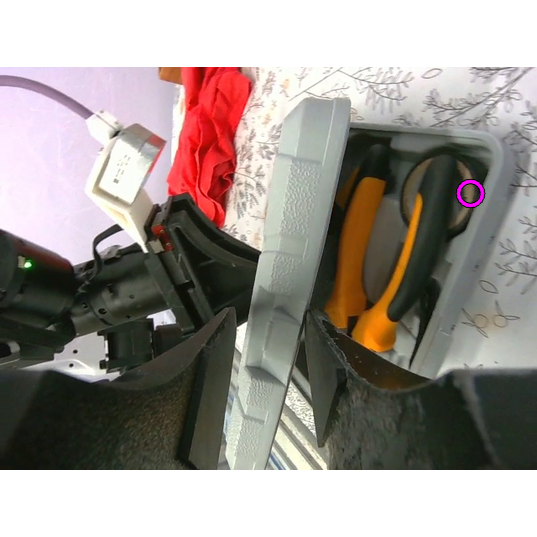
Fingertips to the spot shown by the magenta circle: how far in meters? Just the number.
0.106

